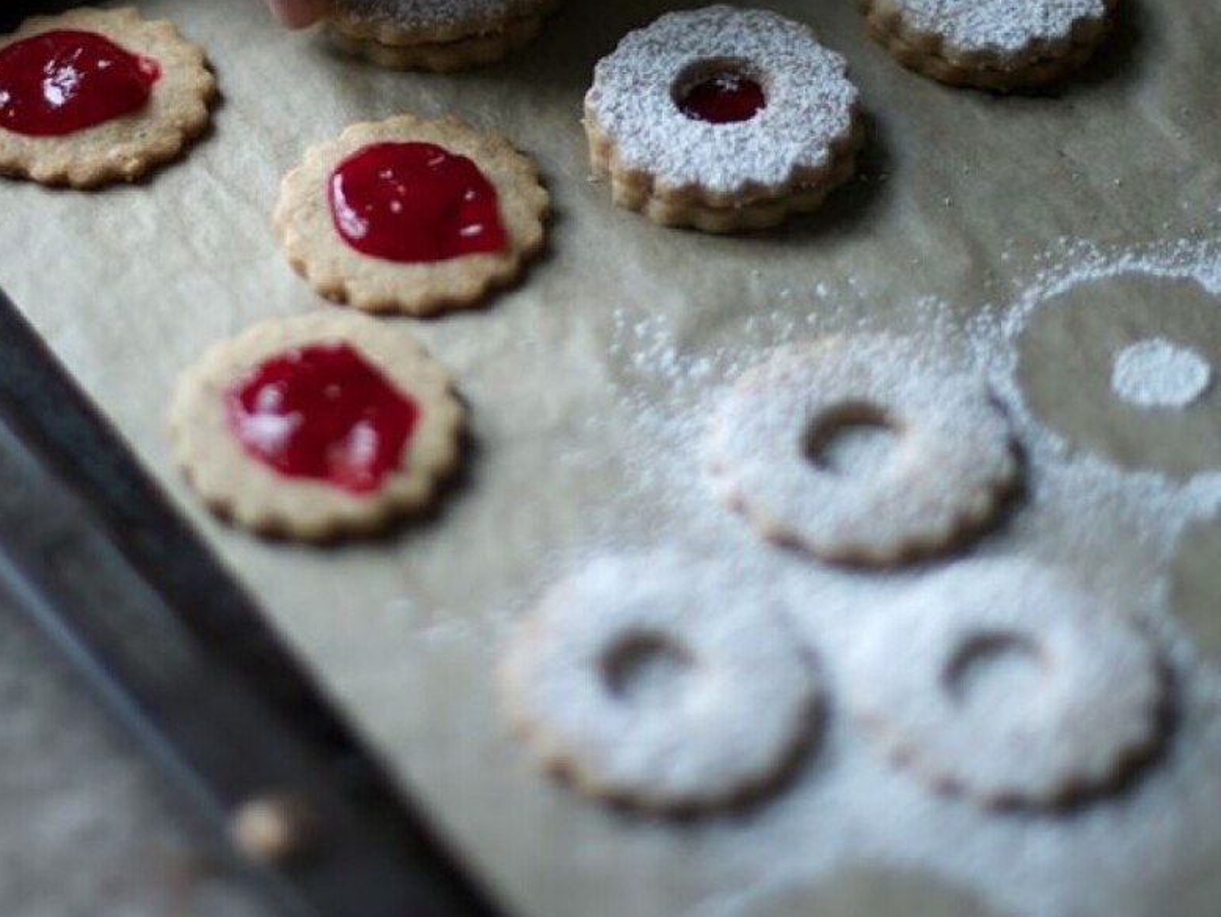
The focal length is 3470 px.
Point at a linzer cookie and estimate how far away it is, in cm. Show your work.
Location: (661, 686)
Edges: (506, 653), (820, 719)
Span in the image = sqrt((820 - 506)**2 + (719 - 653)**2) = 321 px
Real span ~ 5.2 cm
Distance from the camera = focal length * real span / span in the image = 3470 * 5.2 / 321 = 56.2 cm
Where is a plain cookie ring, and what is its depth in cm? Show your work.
Location: (1009, 686)
Edges: (845, 655), (1165, 715)
Span in the image = sqrt((1165 - 845)**2 + (715 - 655)**2) = 326 px
Real span ~ 5.3 cm
Distance from the camera = focal length * real span / span in the image = 3470 * 5.3 / 326 = 56.4 cm
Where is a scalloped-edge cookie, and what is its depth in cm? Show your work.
Location: (319, 427)
Edges: (170, 429), (462, 424)
Span in the image = sqrt((462 - 170)**2 + (429 - 424)**2) = 292 px
Real span ~ 5.1 cm
Distance from the camera = focal length * real span / span in the image = 3470 * 5.1 / 292 = 60.6 cm
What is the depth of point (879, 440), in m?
0.61
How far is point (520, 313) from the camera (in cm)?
63.1
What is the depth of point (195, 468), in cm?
59.5
